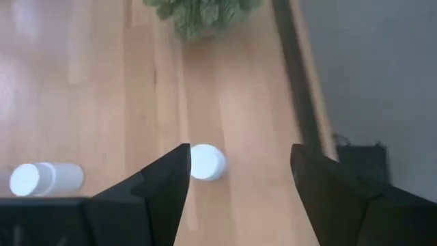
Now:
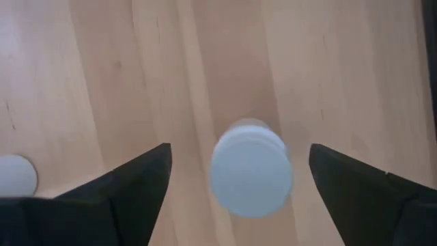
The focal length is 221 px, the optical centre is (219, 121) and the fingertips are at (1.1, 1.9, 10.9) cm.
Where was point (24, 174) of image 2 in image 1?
[78, 174]
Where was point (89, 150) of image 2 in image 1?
[118, 164]
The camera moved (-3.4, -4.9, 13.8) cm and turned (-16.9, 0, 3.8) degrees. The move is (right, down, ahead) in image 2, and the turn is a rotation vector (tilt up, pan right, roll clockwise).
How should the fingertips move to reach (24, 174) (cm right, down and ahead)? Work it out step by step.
In image 1: (78, 174)
Lens distortion: small
Corrected for the turn = (78, 174) rotated by (16.9, 0, -3.8) degrees = (84, 117)
Shift in x = 84 - 24 = 60 px
Pixels from centre = 84 - 219 = -135 px
Depth = (focal length · move right - pixels from centre · move ahead) / shift = (221 · (-3.4) - (-135) · 13.8) / 60 = (-751.4 - (-1863)) / 60 = 1111.6 / 60 = 18.5 cm
Right of the camera ≈ -16.6 cm
Down from the camera ≈ 4.5 cm
Offset = (right, down, depth) - fingertips = (-16.6, 4.5, 18.5) - (1.1, 1.9, 10.9) = (-17.7, 2.6, 7.6) cm
Between the fingers? no
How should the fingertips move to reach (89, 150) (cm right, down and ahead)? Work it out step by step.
In image 1: (118, 164)
Lens distortion: small
Corrected for the turn = (118, 164) rotated by (16.9, 0, -3.8) degrees = (121, 105)
Shift in y = 105 - 150 = -45 px
Pixels from centre = 105 - 121 = -16 px
Depth = (focal length · move down - pixels from centre · move ahead) / shift = (221 · (-4.9) - (-16) · 13.8) / (-45) = (-1082.9 - (-220.8)) / (-45) = -862.1 / (-45) = 19.2 cm
Right of the camera ≈ -11.5 cm
Down from the camera ≈ 2.6 cm
Offset = (right, down, depth) - fingertips = (-11.5, 2.6, 19.2) - (1.1, 1.9, 10.9) = (-12.6, 0.7, 8.3) cm
Between the fingers? no
